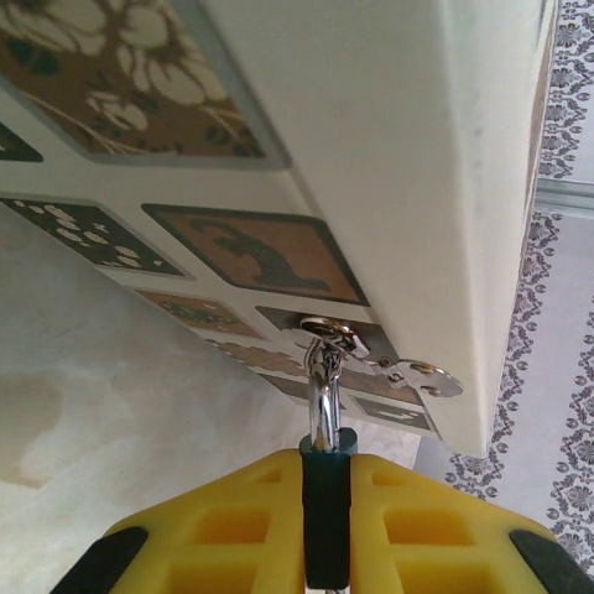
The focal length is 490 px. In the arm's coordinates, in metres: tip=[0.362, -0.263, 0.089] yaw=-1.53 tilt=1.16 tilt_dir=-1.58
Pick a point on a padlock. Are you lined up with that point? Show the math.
Padlock: pixel (328, 521)
Going straight down, the gripper lands at: (59, 381)
Gap right in the picture: about -0.010 m (measured in the arm's xy plane; from this camera angle, the point appears right of the landing spot)
Gap up in the picture: about 0.001 m
Picture right, in the arm's axes = (cos(yaw), sin(yaw)) = (cos(-1.53), sin(-1.53)) = (0.041, -0.999)
Picture up, in the arm's axes = (-sin(yaw), cos(yaw)) = (0.999, 0.041)
Move = gap right * picture right + gap up * picture up = -0.010 * (0.041, -0.999) + 0.001 * (0.999, 0.041) = (0.001, 0.010) m
New position = tip + move = (0.362, -0.263) + (0.001, 0.010) = (0.363, -0.253) m
Length of the move = sqrt(0.001^2 + 0.010^2) = 0.010 m
Lined up (within 0.02 m)? 0.010 < 0.02, so yes
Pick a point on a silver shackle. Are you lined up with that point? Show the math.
Silver shackle: pixel (326, 394)
Going straight down, the gripper lands at: (59, 381)
Gap right in the picture: about 0.006 m
Gap up in the picture: about 0.015 m (measured in the arm's xy plane; from this camera angle, the point appears below the landing spot)
Picture right, in the arm's axes = (cos(yaw), sin(yaw)) = (cos(-1.53), sin(-1.53)) = (0.041, -0.999)
Picture up, in the arm's axes = (-sin(yaw), cos(yaw)) = (0.999, 0.041)
Move = gap right * picture right + gap up * picture up = 0.006 * (0.041, -0.999) + 0.015 * (0.999, 0.041) = (0.015, -0.005) m
New position = tip + move = (0.362, -0.263) + (0.015, -0.005) = (0.377, -0.268) m
Length of the move = sqrt(0.015^2 + (-0.005)^2) = 0.016 m
Lined up (within 0.02 m)? 0.016 < 0.02, so yes
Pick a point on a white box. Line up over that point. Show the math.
White box: pixel (406, 149)
Going straight down, the gripper lands at: (59, 381)
Gap right in the picture: about -0.014 m (measured in the arm's xy plane; from this camera angle, the point appears right of the landing spot)
Gap up in the picture: about 0.066 m
Picture right, in the arm's axes = (cos(yaw), sin(yaw)) = (cos(-1.53), sin(-1.53)) = (0.041, -0.999)
Picture up, in the arm's axes = (-sin(yaw), cos(yaw)) = (0.999, 0.041)
Move = gap right * picture right + gap up * picture up = -0.014 * (0.041, -0.999) + 0.066 * (0.999, 0.041) = (0.065, 0.017) m
New position = tip + move = (0.362, -0.263) + (0.065, 0.017) = (0.427, -0.246) m
Length of the move = sqrt(0.065^2 + 0.017^2) = 0.067 m
Already lined up (within 0.02 m)? 0.067 >= 0.02, so no
